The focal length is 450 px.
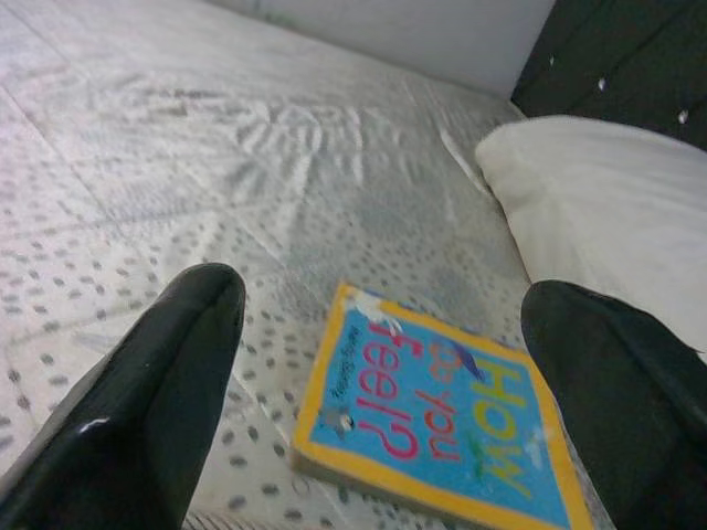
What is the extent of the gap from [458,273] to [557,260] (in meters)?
0.099

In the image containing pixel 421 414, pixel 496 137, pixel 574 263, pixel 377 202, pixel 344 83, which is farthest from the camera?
pixel 344 83

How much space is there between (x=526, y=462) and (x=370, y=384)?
0.114 meters

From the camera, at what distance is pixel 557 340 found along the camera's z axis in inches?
3.55

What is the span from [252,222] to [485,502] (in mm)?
308

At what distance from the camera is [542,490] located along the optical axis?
0.283 meters

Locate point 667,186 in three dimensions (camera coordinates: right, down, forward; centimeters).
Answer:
(30.2, -7.8, 44.1)

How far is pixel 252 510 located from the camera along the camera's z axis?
225 mm

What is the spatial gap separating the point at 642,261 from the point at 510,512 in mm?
236

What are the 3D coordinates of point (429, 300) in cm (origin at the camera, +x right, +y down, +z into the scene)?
(6.5, 3.4, 42.5)

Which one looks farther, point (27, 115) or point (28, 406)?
point (27, 115)

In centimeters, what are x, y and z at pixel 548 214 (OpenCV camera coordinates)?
(21.2, -5.6, 50.4)

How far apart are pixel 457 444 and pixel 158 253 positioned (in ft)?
0.873

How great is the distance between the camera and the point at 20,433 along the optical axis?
0.729ft

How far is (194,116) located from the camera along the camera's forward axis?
0.601 m

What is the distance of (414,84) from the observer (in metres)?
1.206

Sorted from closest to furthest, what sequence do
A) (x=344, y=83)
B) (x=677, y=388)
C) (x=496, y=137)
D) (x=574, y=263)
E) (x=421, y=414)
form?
1. (x=677, y=388)
2. (x=421, y=414)
3. (x=574, y=263)
4. (x=496, y=137)
5. (x=344, y=83)

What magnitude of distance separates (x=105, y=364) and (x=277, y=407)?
0.740 feet

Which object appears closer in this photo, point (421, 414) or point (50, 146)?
point (421, 414)

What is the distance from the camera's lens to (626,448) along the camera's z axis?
7.0 centimetres

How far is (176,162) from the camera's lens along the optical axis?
0.486m

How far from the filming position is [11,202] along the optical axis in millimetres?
356

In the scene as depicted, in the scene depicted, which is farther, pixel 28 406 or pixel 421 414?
pixel 421 414
